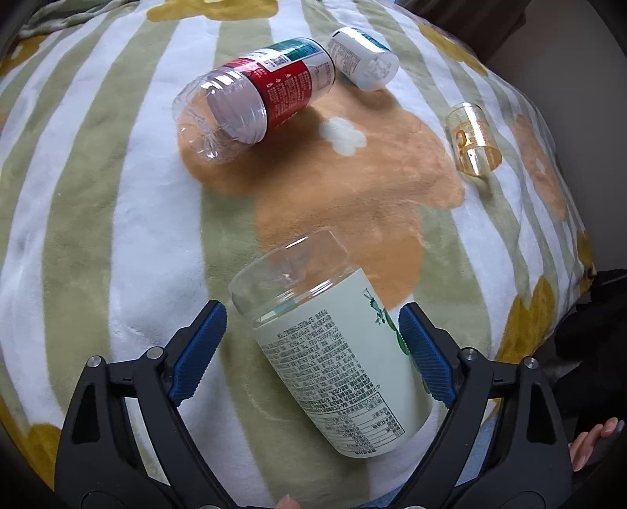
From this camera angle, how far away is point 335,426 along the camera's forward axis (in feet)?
0.294

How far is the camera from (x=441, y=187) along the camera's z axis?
0.693 feet

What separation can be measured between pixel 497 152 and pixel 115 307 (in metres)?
0.383

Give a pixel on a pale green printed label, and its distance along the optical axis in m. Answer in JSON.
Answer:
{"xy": [333, 360], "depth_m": 0.088}

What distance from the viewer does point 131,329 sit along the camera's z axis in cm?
10.3

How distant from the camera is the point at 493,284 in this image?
0.185m

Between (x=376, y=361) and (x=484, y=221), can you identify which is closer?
(x=376, y=361)

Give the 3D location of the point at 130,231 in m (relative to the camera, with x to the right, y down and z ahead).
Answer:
(-0.117, -0.006, 0.122)

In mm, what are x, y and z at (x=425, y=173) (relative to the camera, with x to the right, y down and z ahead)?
(109, -66, 211)

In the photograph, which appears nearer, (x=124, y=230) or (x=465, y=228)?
(x=124, y=230)

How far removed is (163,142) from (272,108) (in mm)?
91

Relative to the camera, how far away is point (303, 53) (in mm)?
141

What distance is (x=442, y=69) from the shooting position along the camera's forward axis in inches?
12.83

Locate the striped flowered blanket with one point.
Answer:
(98, 235)

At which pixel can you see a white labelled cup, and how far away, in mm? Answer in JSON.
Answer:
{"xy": [363, 59], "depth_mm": 198}

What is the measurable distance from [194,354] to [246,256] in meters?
0.072

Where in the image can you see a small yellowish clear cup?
[474, 139]

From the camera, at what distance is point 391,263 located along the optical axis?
170 millimetres

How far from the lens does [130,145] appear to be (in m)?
0.139

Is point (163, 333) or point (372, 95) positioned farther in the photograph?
point (372, 95)

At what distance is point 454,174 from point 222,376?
0.279m
